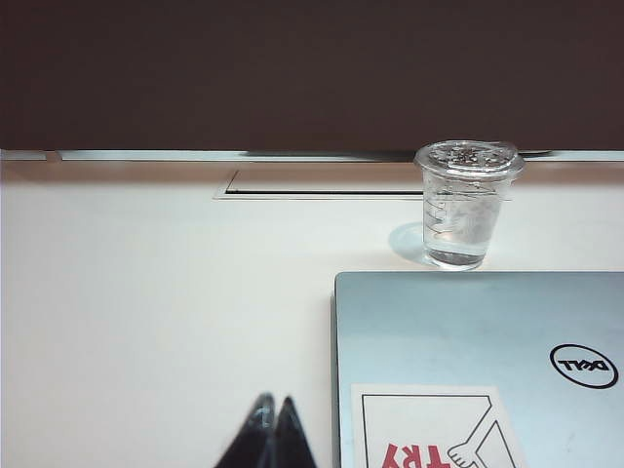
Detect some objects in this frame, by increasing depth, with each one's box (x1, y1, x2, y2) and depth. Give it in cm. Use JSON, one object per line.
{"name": "silver laptop", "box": [334, 272, 624, 468], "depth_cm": 31.5}
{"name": "clear plastic cup", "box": [414, 140, 525, 270], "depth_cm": 38.1}

